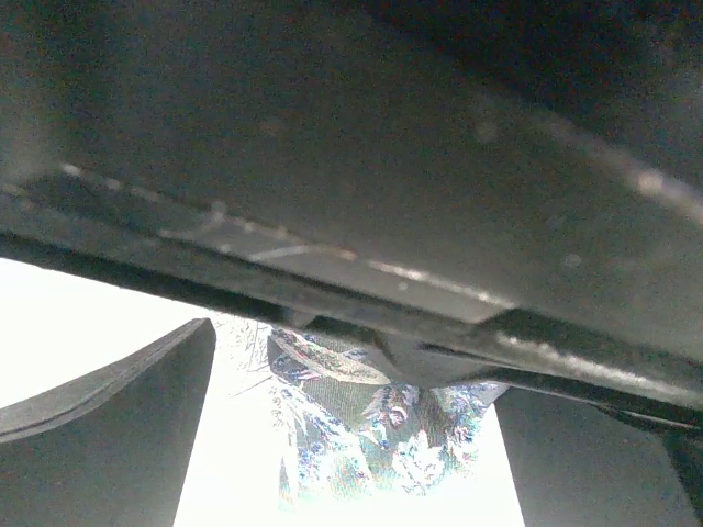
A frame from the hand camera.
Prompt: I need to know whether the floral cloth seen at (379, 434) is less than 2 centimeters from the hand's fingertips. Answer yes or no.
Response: No

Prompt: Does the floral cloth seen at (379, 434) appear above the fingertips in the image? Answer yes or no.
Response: No

